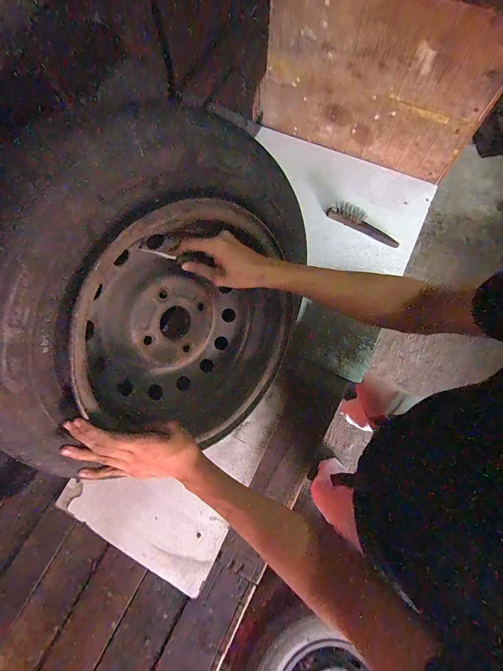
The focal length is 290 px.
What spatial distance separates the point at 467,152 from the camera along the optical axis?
62.38 inches

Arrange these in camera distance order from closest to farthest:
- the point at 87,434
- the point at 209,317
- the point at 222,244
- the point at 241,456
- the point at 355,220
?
the point at 87,434 → the point at 222,244 → the point at 209,317 → the point at 241,456 → the point at 355,220

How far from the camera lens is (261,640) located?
0.860m

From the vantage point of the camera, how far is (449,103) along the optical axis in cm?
66.9

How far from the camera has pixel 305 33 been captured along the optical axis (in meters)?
0.673

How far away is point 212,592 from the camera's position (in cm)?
61.0

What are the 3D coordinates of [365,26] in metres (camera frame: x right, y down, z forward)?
(0.237, -0.646, 0.616)

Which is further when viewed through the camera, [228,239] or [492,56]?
[492,56]

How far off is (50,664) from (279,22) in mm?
1446

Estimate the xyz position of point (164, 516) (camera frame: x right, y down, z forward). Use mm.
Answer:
(-185, 384, 626)

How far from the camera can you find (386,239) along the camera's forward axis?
0.788 m

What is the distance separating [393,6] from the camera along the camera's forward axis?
565mm

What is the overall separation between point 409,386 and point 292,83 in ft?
4.058

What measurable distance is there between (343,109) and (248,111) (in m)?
0.280

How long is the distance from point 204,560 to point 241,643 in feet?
1.712

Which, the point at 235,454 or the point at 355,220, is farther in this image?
the point at 355,220

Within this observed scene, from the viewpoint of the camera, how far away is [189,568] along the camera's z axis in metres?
0.588

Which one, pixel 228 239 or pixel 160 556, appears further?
pixel 160 556

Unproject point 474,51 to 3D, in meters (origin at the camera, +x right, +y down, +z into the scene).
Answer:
(0.437, -0.556, 0.577)

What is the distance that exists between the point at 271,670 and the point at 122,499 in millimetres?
698

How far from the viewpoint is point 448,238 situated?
1.482 m

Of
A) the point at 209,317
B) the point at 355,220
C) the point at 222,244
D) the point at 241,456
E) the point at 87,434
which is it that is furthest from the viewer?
the point at 355,220

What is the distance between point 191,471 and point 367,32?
36.05 inches
